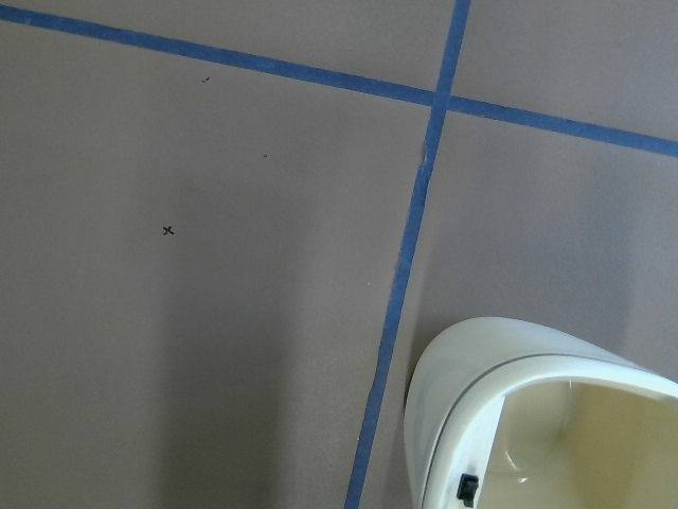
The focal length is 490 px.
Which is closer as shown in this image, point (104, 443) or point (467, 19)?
point (467, 19)

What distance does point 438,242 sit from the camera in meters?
0.34

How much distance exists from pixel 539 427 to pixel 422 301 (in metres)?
0.12

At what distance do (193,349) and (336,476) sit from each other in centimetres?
13.8

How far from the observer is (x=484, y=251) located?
34.1cm

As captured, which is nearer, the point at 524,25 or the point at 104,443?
the point at 524,25

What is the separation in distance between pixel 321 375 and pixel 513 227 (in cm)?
17.0

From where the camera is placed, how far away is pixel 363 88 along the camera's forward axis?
13.14 inches

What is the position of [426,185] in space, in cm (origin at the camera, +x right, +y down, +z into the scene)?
(5.9, -4.7, 33.8)

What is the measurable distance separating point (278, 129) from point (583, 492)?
313 millimetres

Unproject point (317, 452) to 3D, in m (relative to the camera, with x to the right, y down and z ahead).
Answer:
(-0.017, 0.143, 0.352)

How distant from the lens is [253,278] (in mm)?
344

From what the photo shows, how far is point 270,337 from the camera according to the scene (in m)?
0.35

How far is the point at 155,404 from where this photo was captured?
1.154 feet

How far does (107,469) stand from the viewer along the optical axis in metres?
0.35

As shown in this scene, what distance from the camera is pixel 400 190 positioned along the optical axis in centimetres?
33.8

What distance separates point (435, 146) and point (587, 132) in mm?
103

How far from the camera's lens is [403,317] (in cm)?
34.5

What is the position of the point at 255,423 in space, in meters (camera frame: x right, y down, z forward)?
(-0.061, 0.123, 0.352)

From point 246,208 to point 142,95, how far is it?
105 millimetres

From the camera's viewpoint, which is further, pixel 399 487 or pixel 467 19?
pixel 399 487
